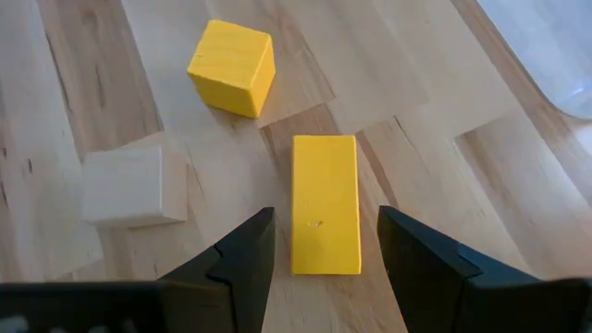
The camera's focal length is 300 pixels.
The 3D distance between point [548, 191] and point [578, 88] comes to 65 mm.
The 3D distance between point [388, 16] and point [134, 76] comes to 147 mm.
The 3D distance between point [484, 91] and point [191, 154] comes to 160 mm.
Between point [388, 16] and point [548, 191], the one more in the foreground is point [548, 191].
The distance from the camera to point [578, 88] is 165 mm.
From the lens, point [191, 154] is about 150 mm away.
